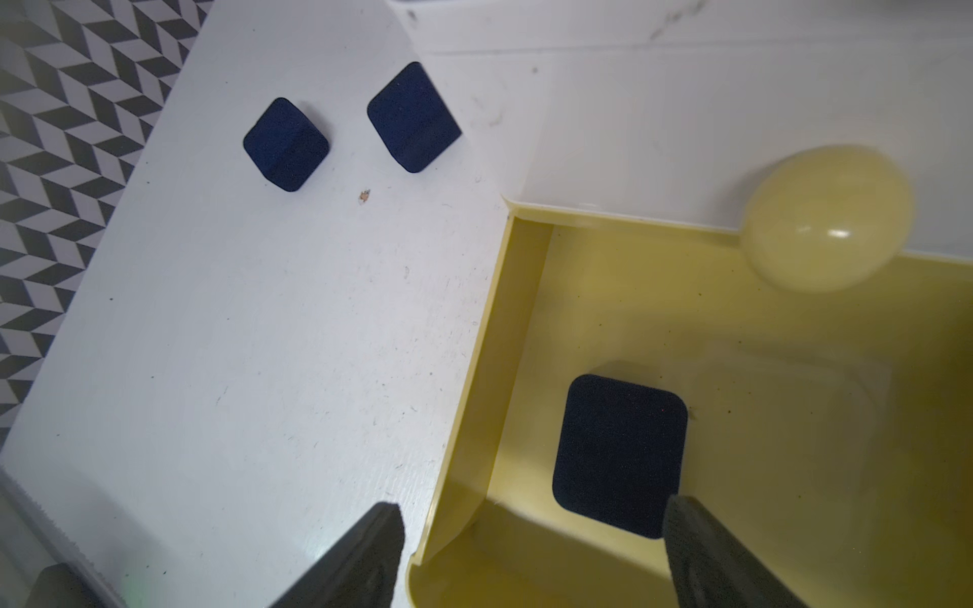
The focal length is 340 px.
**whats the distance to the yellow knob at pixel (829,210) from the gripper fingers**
Around 0.099 metres to the yellow knob at pixel (829,210).

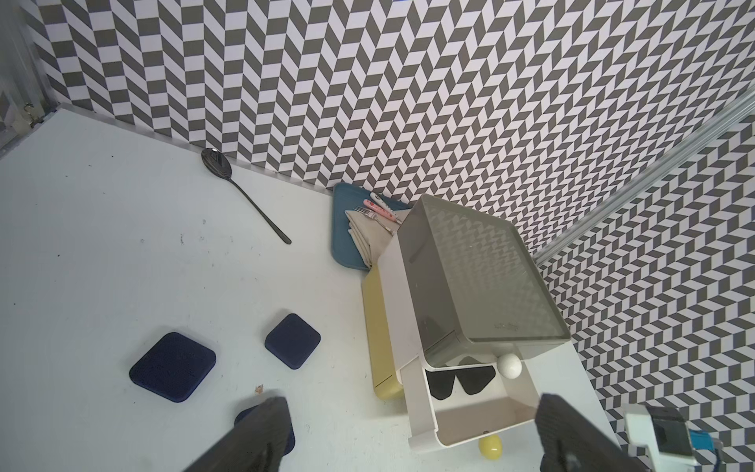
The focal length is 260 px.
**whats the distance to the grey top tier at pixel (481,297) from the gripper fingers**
Around 0.244 metres to the grey top tier at pixel (481,297).

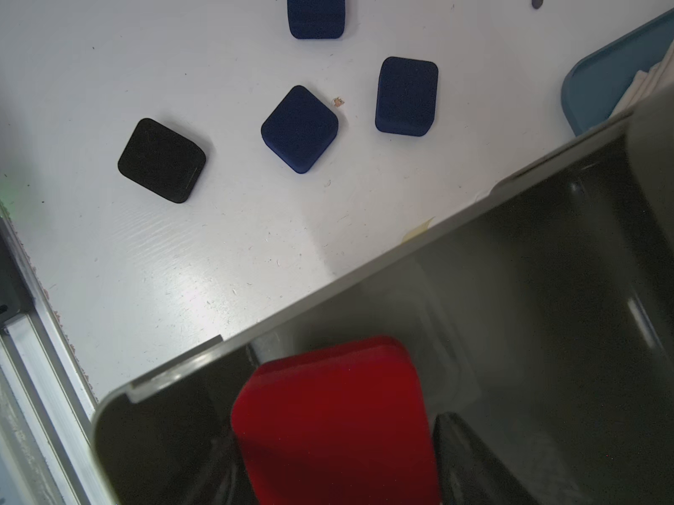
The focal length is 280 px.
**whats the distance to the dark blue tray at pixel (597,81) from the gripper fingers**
Around 0.372 metres to the dark blue tray at pixel (597,81).

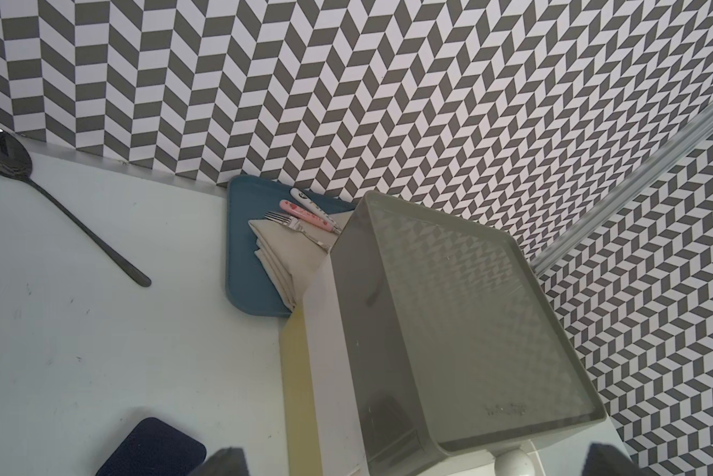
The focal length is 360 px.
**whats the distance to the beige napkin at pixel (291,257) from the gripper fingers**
Around 0.378 metres to the beige napkin at pixel (291,257).

